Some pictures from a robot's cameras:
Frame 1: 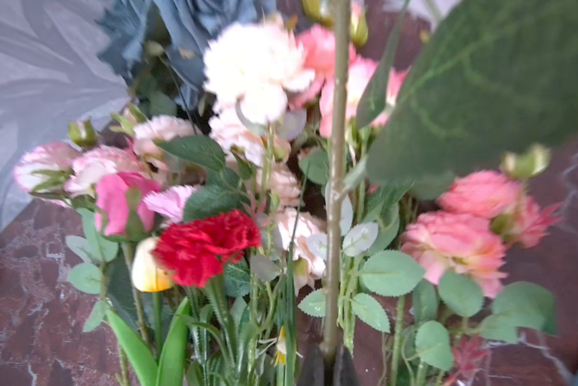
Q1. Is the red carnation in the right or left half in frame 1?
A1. left

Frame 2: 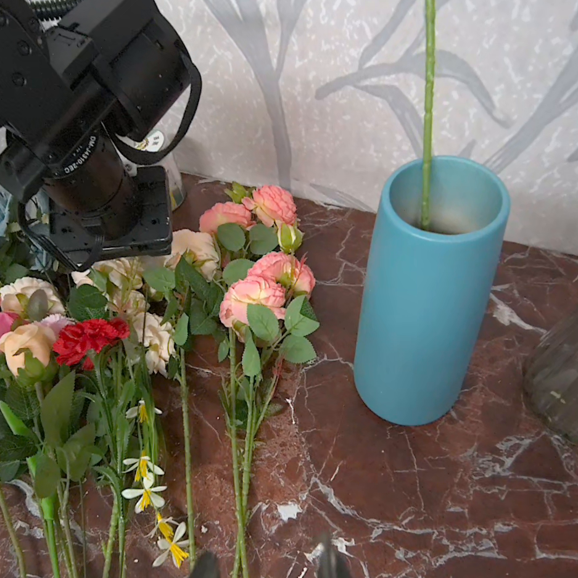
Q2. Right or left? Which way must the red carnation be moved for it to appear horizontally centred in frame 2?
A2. right

